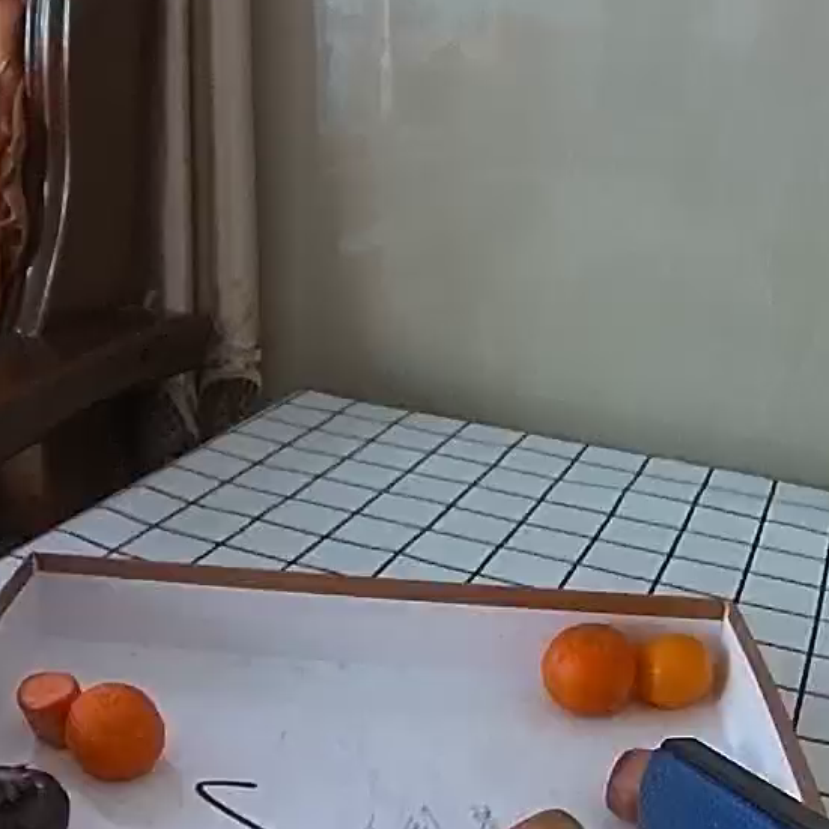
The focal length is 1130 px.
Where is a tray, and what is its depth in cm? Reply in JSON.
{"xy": [363, 736], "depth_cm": 46.7}
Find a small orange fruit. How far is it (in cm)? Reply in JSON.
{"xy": [589, 668], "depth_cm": 46.8}
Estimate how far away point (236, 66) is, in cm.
85.1
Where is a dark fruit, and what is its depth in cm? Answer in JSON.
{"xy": [3, 804], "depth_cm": 38.1}
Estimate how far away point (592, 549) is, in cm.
64.6
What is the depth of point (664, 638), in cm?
48.4
